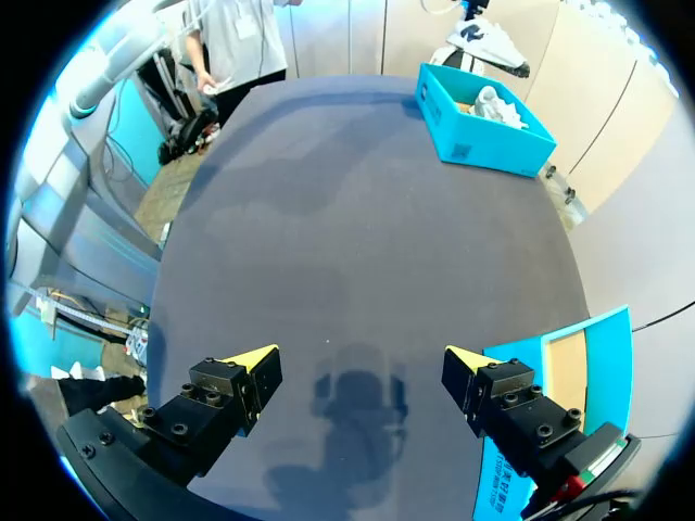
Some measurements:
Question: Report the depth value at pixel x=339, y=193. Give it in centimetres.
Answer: Approx. 42.6 cm

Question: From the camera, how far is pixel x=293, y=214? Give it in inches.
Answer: Approx. 16.0 in

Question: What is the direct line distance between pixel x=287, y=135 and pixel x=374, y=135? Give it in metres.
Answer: Approx. 0.229 m

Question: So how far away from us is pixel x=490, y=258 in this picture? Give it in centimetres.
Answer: Approx. 37.7 cm

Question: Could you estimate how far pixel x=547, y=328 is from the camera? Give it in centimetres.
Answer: Approx. 32.4 cm

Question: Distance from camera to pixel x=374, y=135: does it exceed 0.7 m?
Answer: No

